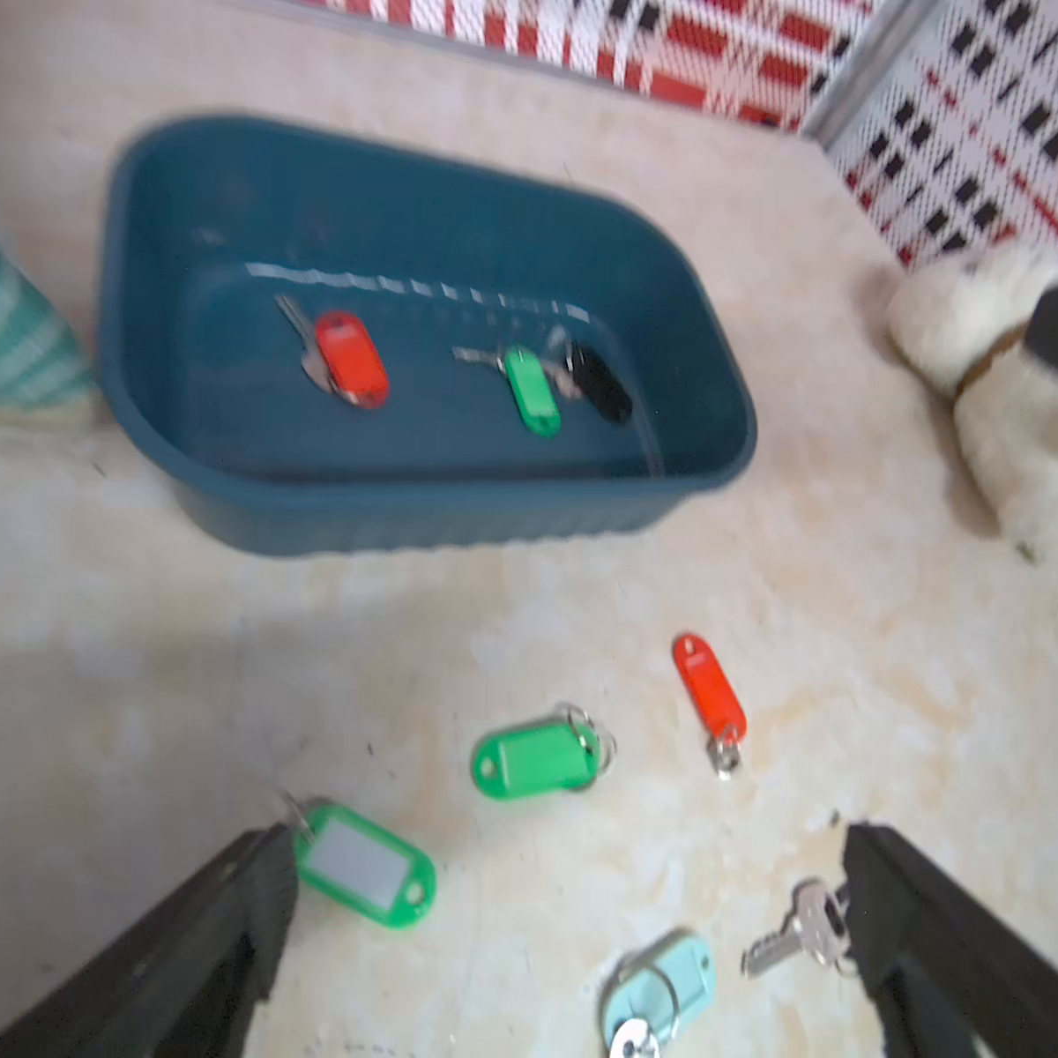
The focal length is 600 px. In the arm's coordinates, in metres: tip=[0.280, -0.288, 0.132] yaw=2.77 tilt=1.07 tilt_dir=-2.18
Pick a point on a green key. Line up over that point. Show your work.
Green key: pixel (357, 861)
Where the gripper would land: (415, 888)
Gap right in the image ~ -0.020 m
Gap up in the image ~ 0.006 m
Image right, in the arm's axes = (cos(yaw), sin(yaw)) = (cos(2.77), sin(2.77)) = (-0.932, 0.363)
Image up, in the arm's axes = (-sin(yaw), cos(yaw)) = (-0.363, -0.932)
Move = gap right * image right + gap up * image up = -0.020 * (-0.932, 0.363) + 0.006 * (-0.363, -0.932) = (0.016, -0.013) m
Target = tip + move = (0.280, -0.288) + (0.016, -0.013) = (0.296, -0.301) m
Length of the move = sqrt(0.016**2 + (-0.013)**2) = 0.021 m
Lined up to begin with (within 0.02 m)? 0.021 >= 0.02, so no
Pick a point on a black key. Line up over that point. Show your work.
Black key: pixel (592, 376)
Where the gripper would land: (415, 888)
Gap right in the image ~ 0.067 m
Gap up in the image ~ 0.230 m
Image right, in the arm's axes = (cos(yaw), sin(yaw)) = (cos(2.77), sin(2.77)) = (-0.932, 0.363)
Image up, in the arm's axes = (-sin(yaw), cos(yaw)) = (-0.363, -0.932)
Move = gap right * image right + gap up * image up = 0.067 * (-0.932, 0.363) + 0.230 * (-0.363, -0.932) = (-0.146, -0.190) m
Target = tip + move = (0.280, -0.288) + (-0.146, -0.190) = (0.134, -0.478) m
Length of the move = sqrt((-0.146)**2 + (-0.190)**2) = 0.240 m
Lined up to begin with (within 0.02 m)? 0.240 >= 0.02, so no
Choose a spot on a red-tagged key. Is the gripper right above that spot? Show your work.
Red-tagged key: pixel (692, 655)
Where the gripper would land: (415, 888)
Gap right in the image ~ 0.117 m
Gap up in the image ~ 0.088 m
Image right, in the arm's axes = (cos(yaw), sin(yaw)) = (cos(2.77), sin(2.77)) = (-0.932, 0.363)
Image up, in the arm's axes = (-sin(yaw), cos(yaw)) = (-0.363, -0.932)
Move = gap right * image right + gap up * image up = 0.117 * (-0.932, 0.363) + 0.088 * (-0.363, -0.932) = (-0.141, -0.040) m
Target = tip + move = (0.280, -0.288) + (-0.141, -0.040) = (0.139, -0.328) m
Length of the move = sqrt((-0.141)**2 + (-0.040)**2) = 0.147 m
Lined up (within 0.02 m)? 0.147 >= 0.02, so no
